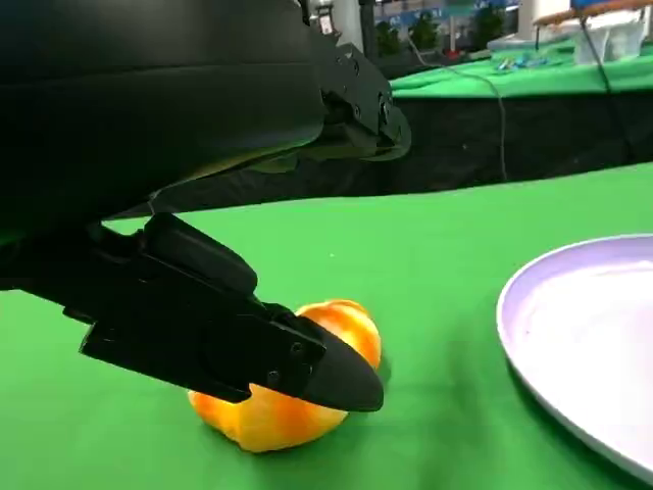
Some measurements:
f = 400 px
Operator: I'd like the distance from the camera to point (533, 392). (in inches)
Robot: It's roughly 7.1 in from the lens.
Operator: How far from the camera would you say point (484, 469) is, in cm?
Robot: Maybe 17.0 cm.
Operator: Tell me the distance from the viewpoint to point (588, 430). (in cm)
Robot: Somewhere near 15.0 cm.
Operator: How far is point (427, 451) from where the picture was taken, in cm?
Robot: Looks like 18.3 cm.
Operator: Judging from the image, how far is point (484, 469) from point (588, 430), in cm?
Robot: approx 4.6 cm
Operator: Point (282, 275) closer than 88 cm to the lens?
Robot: Yes
